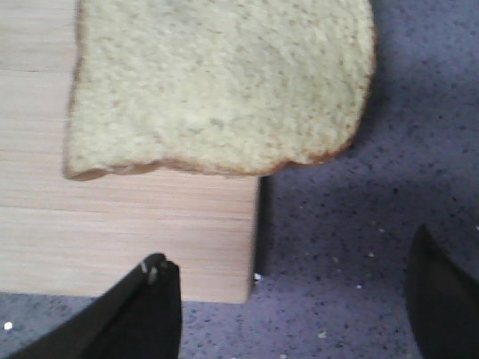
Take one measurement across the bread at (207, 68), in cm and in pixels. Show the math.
Actual size ≈ 14.9 cm
Edge pixels: (77, 68), (373, 68)
Size in the image = 373 - 77 = 296 px
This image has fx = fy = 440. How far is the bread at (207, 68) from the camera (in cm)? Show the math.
Depth = focal length · actual size / size in the image = 440 · 14.9 / 296 = 22.1 cm
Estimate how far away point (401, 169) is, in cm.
24.0
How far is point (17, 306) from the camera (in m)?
0.234
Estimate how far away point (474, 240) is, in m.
0.237
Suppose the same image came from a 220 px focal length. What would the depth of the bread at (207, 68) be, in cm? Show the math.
Depth = focal length · actual size / size in the image = 220 · 14.9 / 296 = 11.1 cm
